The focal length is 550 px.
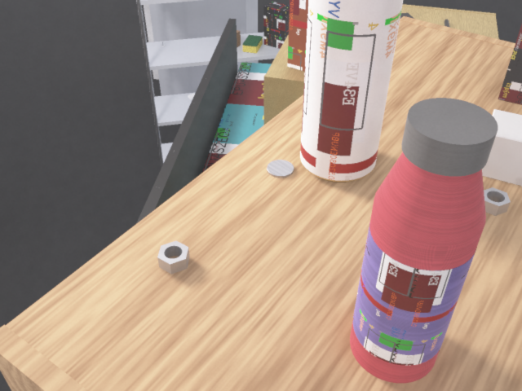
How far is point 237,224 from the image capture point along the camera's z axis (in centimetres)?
34.0

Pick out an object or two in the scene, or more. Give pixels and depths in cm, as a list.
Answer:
- nut [172,252]: 31.7 cm

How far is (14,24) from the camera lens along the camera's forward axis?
354.3 cm

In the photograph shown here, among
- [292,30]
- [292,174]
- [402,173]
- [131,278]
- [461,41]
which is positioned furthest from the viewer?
[292,30]

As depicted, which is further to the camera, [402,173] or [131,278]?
[131,278]

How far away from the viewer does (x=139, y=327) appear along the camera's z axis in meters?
0.281

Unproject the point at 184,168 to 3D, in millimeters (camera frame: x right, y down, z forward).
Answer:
(-152, -55, 1094)

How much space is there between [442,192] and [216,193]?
7.73 inches

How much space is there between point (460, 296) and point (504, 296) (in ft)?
0.078

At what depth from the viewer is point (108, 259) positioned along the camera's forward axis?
317 mm

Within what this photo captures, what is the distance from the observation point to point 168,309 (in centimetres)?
29.0

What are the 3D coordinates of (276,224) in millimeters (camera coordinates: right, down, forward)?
(9, 18, 340)

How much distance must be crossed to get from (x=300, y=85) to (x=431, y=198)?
52.3 centimetres

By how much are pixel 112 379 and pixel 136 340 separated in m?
0.023

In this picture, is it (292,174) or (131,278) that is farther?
(292,174)

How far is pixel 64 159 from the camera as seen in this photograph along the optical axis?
2.422 meters

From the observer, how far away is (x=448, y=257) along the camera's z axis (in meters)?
0.202

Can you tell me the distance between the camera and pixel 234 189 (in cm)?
36.6
